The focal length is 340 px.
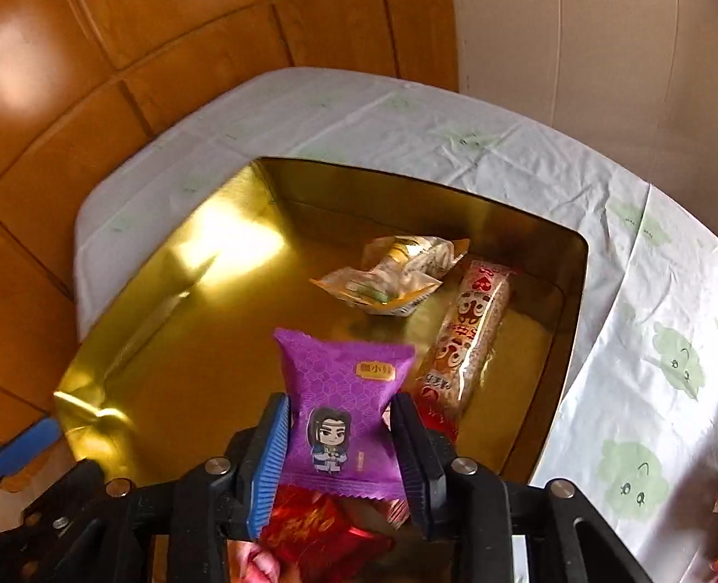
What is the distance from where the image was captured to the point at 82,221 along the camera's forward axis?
1.379 feet

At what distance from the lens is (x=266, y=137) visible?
40.4 cm

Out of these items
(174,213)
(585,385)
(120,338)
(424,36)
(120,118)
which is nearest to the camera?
(585,385)

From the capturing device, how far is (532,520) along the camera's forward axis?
61 millimetres

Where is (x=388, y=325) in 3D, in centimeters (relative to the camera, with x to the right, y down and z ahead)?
(1.9, 2.2, 21.5)

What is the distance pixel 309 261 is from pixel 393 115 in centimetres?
23.8

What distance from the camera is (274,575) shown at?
0.375 ft

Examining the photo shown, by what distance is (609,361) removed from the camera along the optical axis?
0.168m

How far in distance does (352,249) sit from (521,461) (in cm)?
18.8

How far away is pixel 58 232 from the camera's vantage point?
0.506 metres

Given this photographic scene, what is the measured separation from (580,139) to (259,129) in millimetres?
1149

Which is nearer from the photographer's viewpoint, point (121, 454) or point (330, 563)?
point (330, 563)

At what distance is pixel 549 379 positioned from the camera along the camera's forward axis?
151 mm

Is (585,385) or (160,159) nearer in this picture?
(585,385)

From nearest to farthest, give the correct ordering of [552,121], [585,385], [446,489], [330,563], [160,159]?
1. [446,489]
2. [330,563]
3. [585,385]
4. [160,159]
5. [552,121]

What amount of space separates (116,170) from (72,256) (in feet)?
0.786

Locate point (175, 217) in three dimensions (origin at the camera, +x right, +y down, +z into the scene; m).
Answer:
(-0.207, -0.088, 0.339)

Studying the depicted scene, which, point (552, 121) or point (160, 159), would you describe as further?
point (552, 121)

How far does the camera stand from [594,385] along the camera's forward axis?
163 millimetres

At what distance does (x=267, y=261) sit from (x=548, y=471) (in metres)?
0.249

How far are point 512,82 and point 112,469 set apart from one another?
58.10 inches

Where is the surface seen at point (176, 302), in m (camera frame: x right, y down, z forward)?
(-0.156, 0.008, 0.260)

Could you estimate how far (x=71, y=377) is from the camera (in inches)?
7.28
